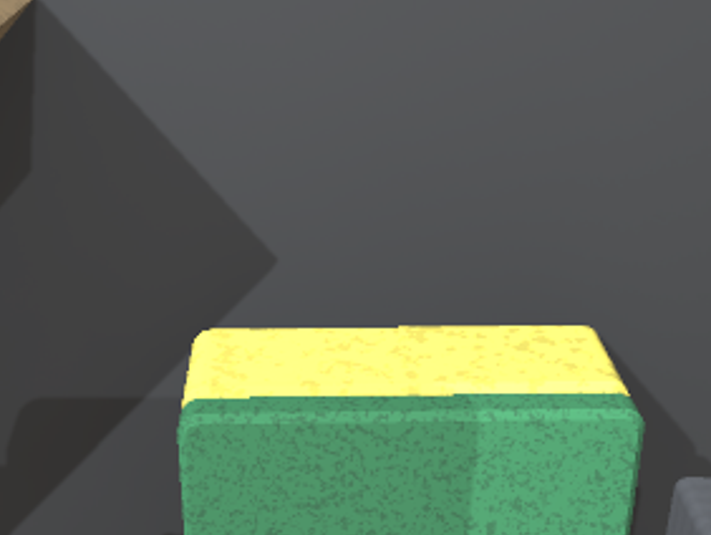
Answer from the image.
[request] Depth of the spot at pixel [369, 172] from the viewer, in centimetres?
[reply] 15.4
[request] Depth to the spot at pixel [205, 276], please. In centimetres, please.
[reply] 15.9
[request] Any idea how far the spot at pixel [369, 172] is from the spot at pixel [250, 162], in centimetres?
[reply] 1.7
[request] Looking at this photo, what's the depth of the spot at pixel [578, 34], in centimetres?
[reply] 14.7
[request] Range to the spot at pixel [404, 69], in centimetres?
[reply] 14.8
